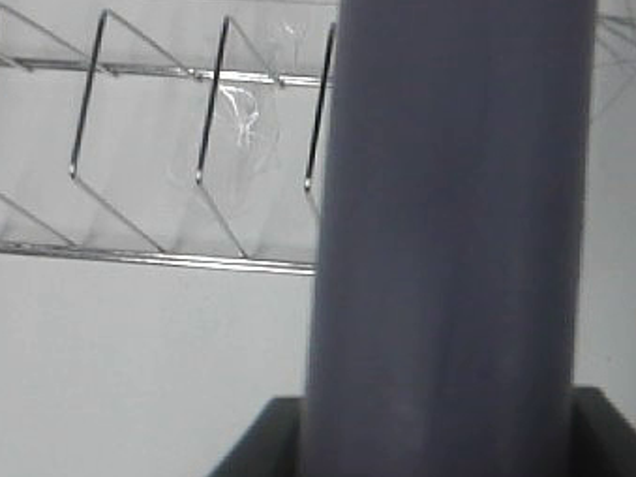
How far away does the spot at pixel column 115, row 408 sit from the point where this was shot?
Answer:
40.7 cm.
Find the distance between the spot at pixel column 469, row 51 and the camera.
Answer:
10.0 cm.
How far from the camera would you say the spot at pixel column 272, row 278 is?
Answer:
41.0 cm.
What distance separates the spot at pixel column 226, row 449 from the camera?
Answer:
39.8 cm.
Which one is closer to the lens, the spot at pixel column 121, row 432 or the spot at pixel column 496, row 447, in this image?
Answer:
The spot at pixel column 496, row 447.
